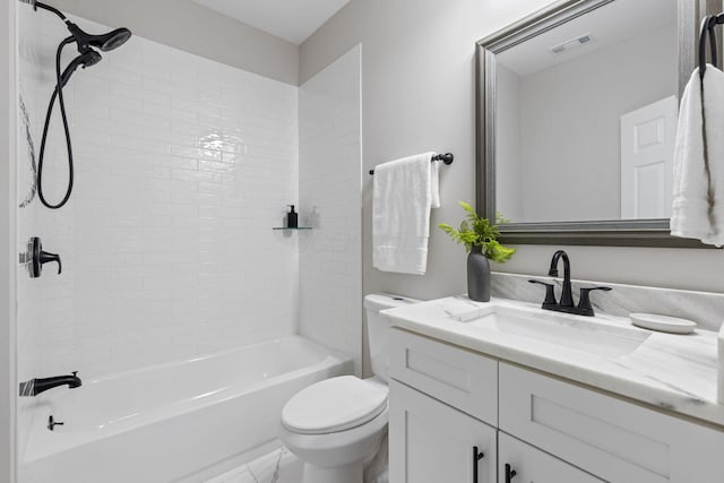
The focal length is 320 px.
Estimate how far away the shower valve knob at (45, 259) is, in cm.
129.3
